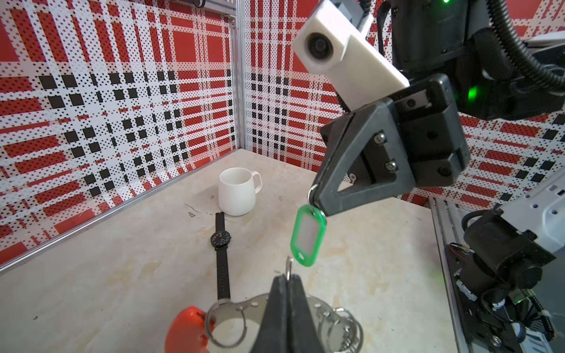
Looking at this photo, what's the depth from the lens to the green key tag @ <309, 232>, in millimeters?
Approximately 124 millimeters.
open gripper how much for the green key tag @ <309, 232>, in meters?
Something like 0.020 meters.
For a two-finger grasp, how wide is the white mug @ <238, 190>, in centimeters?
Somewhere near 9.5 centimeters.
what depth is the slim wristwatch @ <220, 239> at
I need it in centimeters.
Somewhere near 42.7 centimeters.
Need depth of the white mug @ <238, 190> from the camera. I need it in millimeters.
463 millimeters or so.
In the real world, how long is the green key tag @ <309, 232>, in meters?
Maybe 0.037 meters.
